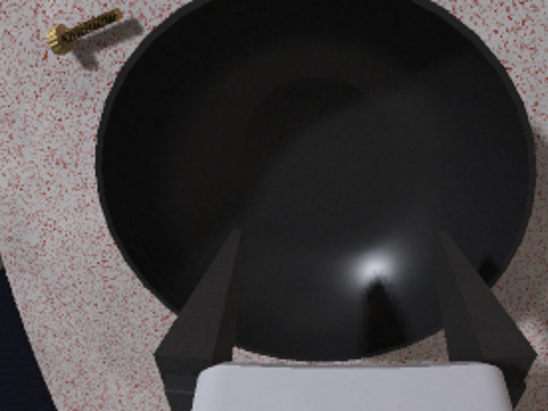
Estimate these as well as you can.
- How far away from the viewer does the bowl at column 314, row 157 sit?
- Approx. 236 mm.
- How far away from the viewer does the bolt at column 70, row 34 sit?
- Approx. 212 mm.
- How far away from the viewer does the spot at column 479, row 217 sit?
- Approx. 210 mm.
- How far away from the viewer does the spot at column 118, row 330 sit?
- Approx. 322 mm.
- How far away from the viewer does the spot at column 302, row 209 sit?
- Approx. 252 mm.
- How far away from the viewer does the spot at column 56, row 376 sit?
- Approx. 362 mm.
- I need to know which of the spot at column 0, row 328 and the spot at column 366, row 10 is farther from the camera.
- The spot at column 0, row 328.
